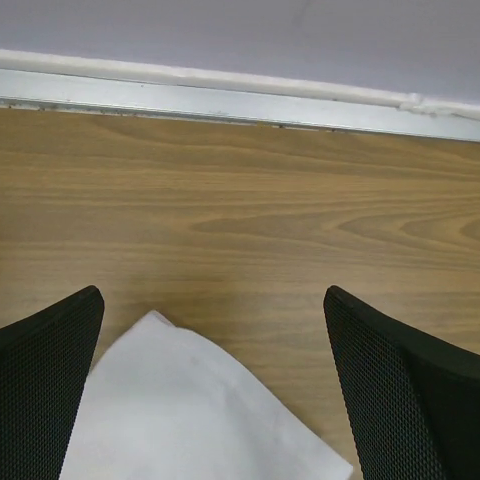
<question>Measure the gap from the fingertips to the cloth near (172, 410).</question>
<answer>about 12 centimetres</answer>
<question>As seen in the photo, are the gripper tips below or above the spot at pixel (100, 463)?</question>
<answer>above</answer>
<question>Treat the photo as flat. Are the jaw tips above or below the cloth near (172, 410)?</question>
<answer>above</answer>
